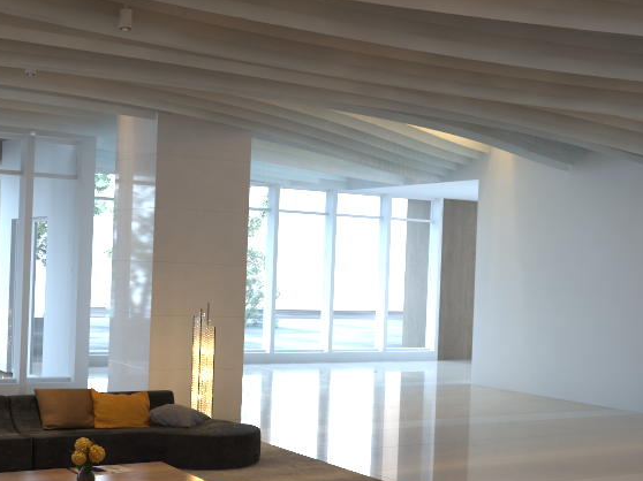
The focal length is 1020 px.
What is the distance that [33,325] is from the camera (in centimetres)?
1358

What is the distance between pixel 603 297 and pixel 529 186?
7.64ft

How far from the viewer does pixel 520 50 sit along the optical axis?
26.3 ft

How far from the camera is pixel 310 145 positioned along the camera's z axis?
1370cm

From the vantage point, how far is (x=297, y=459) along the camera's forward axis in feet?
32.1

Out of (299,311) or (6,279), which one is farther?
(299,311)

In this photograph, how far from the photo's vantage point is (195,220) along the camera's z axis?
12.0m

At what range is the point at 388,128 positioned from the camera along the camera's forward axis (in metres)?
14.3

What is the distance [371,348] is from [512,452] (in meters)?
10.7

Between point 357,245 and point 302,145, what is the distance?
24.3 ft

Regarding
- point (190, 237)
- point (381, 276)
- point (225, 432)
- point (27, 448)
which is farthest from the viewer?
point (381, 276)

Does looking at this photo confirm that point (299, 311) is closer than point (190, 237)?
No

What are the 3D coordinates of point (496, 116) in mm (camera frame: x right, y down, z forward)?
(1833, -1302, 10967)

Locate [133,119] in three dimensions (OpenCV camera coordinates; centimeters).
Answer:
(-229, -147, 1233)

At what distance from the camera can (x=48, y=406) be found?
9.13m

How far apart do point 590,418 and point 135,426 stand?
6.98m

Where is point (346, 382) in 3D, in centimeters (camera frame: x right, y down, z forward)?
(41, 236, 1694)

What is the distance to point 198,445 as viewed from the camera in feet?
29.6

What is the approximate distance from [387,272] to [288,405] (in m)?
8.06

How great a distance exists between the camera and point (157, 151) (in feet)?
38.4

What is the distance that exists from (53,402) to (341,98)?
13.2ft

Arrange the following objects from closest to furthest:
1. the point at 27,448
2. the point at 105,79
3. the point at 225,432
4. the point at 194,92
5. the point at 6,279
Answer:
the point at 27,448
the point at 225,432
the point at 105,79
the point at 194,92
the point at 6,279

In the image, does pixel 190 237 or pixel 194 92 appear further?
pixel 190 237
